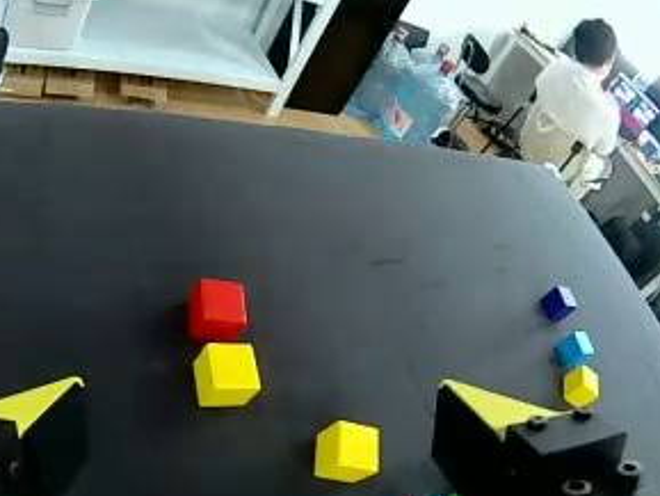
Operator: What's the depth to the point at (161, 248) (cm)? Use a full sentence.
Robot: The depth of the point at (161, 248) is 33.4 centimetres.
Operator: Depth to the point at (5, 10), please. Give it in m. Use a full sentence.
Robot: From the lens, the point at (5, 10) is about 1.082 metres away.
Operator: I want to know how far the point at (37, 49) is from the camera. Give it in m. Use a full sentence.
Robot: The camera is separated from the point at (37, 49) by 1.221 metres.
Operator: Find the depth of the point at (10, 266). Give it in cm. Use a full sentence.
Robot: Measured from the camera, the point at (10, 266) is 25.8 centimetres away.
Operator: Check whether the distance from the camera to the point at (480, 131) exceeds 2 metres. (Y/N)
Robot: Y.
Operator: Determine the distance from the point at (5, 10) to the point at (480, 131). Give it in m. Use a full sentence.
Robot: distance from the point at (5, 10) to the point at (480, 131) is roughly 2.710 metres
